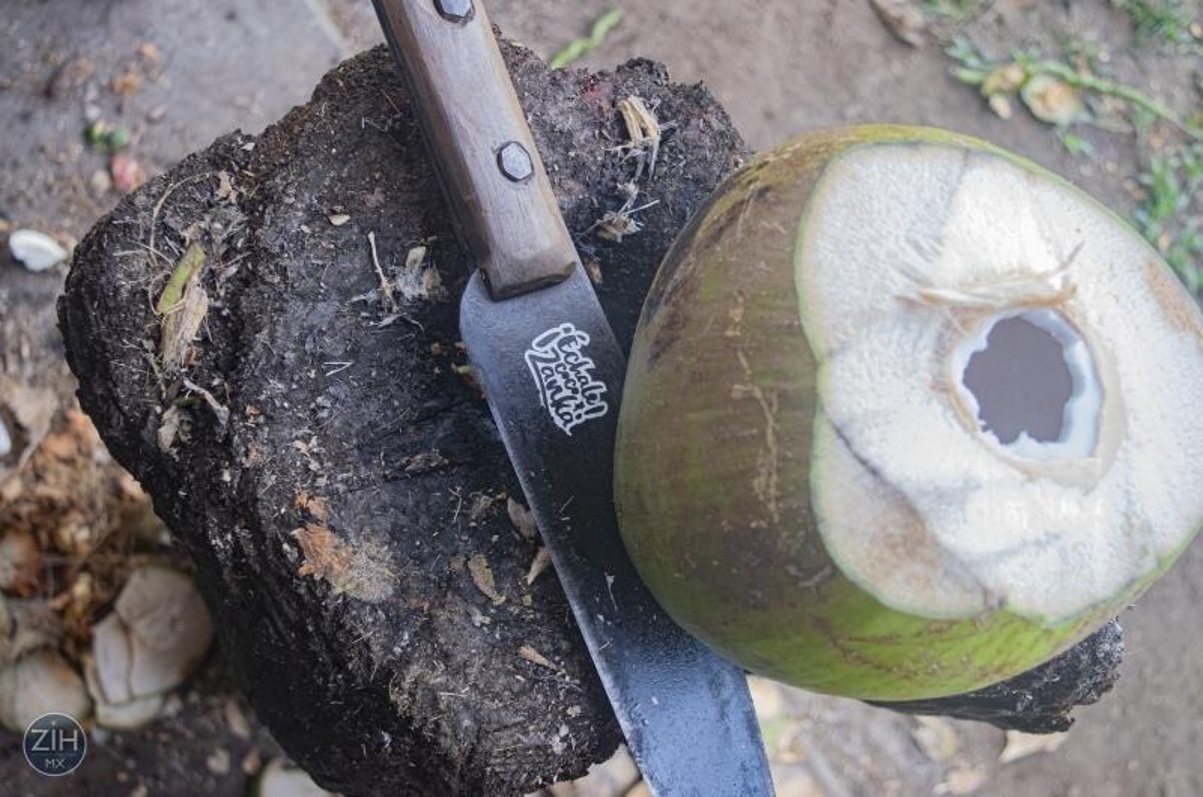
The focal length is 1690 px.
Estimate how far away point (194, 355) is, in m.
0.653
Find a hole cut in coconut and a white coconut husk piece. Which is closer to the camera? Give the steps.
Hole cut in coconut: at (1030, 384), depth ~ 54.7 cm
White coconut husk piece: at (151, 636), depth ~ 81.4 cm
Depths: 54.7 < 81.4
Closer: hole cut in coconut
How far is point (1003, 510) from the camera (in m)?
0.534
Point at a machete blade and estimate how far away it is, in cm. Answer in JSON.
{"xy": [582, 540], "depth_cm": 64.3}
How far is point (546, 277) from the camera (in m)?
0.647
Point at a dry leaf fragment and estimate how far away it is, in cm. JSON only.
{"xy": [182, 309], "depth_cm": 65.4}
